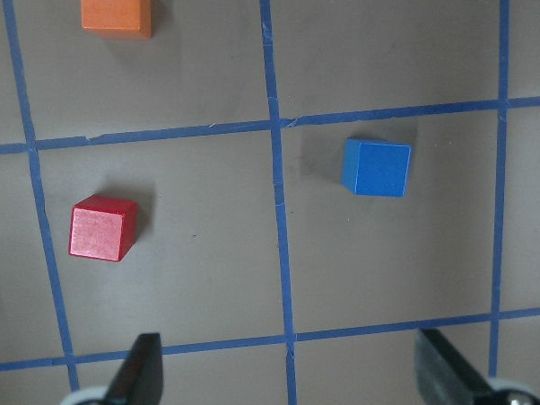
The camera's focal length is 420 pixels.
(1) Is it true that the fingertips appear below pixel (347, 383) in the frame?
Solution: no
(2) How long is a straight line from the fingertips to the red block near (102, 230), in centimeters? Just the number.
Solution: 27
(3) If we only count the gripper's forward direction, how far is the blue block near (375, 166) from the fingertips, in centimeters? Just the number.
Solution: 23
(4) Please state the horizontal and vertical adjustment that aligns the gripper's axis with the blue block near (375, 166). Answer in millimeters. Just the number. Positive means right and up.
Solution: 98, 54
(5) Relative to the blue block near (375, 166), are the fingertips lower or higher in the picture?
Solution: lower
